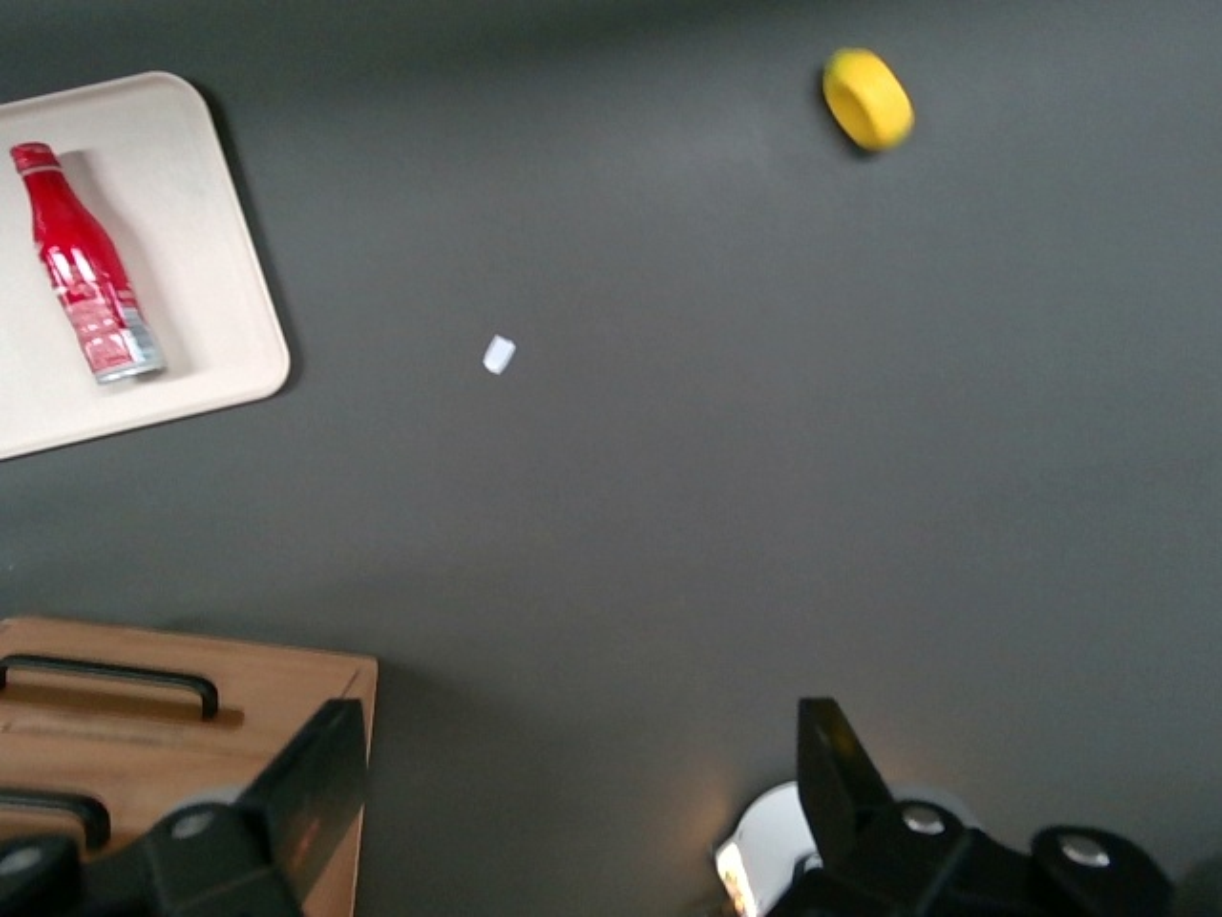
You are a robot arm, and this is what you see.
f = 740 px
I want to know how far the tray seen at <201, 268> is from the camera.

Somewhere near 0.628m.

Longest side of the bottle seen at <86, 264> — how long?

Maybe 0.195m.

